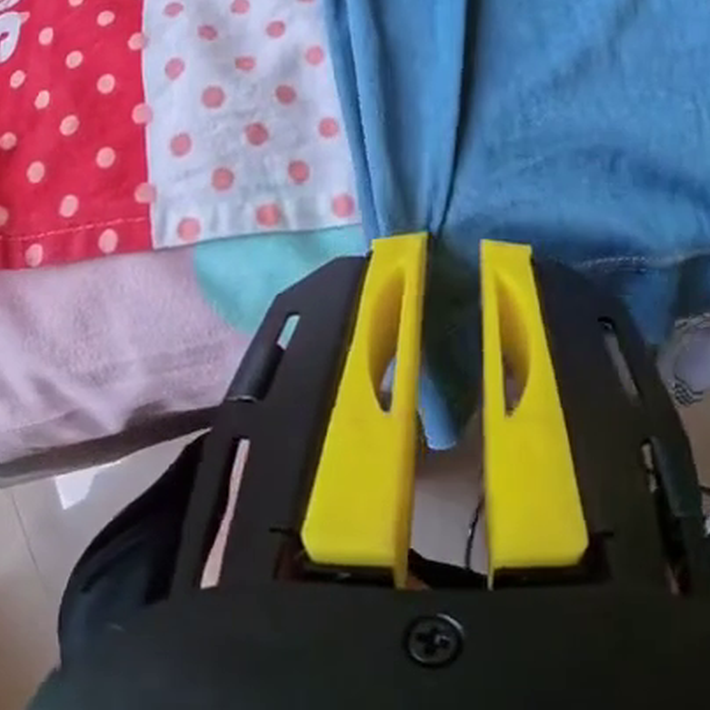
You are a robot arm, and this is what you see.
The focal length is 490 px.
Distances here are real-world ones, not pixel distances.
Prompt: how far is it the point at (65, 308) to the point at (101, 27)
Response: 10.2 cm.

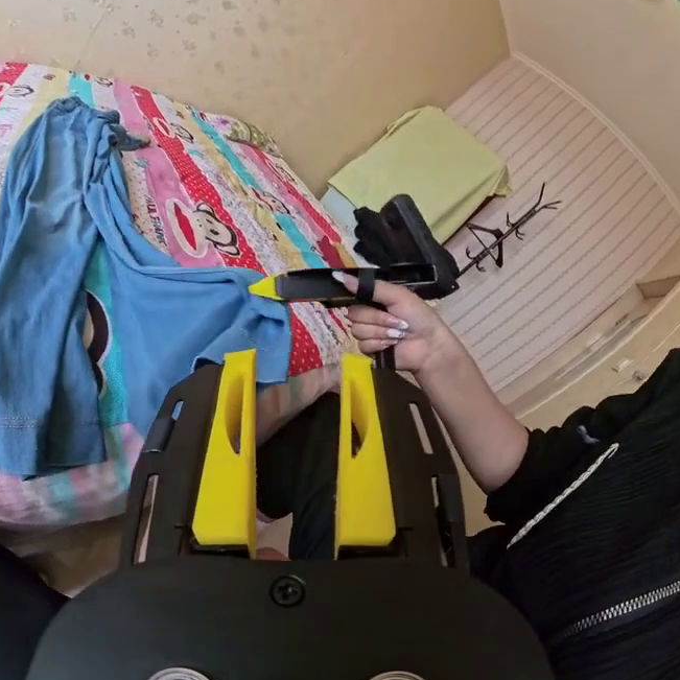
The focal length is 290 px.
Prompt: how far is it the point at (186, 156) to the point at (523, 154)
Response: 247.6 cm.

